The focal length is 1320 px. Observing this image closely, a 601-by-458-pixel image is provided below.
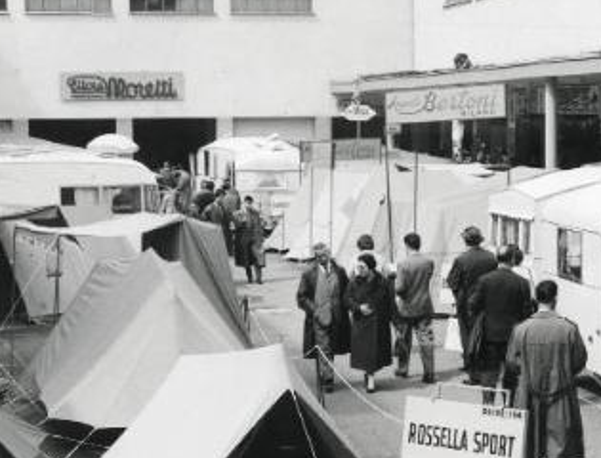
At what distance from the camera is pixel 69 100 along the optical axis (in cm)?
4083

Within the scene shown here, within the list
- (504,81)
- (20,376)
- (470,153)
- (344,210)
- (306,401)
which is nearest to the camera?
(306,401)

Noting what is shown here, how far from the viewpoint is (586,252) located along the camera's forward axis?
14.3 m

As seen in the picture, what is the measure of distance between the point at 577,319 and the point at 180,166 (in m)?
30.1

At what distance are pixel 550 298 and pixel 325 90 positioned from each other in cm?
3193

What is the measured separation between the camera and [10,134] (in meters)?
40.2

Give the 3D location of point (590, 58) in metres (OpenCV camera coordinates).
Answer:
(5.96, -3.51, 26.87)

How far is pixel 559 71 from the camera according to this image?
28.4 metres

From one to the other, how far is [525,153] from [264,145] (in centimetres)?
707

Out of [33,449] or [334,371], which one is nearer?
[33,449]

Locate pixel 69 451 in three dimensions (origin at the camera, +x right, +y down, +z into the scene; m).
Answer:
(-2.20, 2.12, 12.77)

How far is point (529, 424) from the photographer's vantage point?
10.6 metres

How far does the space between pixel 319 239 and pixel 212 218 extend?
2632mm

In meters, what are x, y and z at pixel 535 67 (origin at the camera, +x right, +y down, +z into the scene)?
(5.23, -3.59, 29.18)

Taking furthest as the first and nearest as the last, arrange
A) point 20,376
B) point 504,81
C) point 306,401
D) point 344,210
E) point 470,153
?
point 470,153 → point 504,81 → point 344,210 → point 20,376 → point 306,401

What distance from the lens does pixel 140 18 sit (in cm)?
4076

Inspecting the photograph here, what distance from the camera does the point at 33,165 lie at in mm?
23342

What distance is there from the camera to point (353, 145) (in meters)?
23.3

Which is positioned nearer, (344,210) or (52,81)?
(344,210)

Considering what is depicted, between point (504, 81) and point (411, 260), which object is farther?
point (504, 81)

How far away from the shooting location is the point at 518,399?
1060 cm

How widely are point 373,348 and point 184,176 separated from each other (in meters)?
16.6

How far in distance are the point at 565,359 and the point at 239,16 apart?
32.0 meters
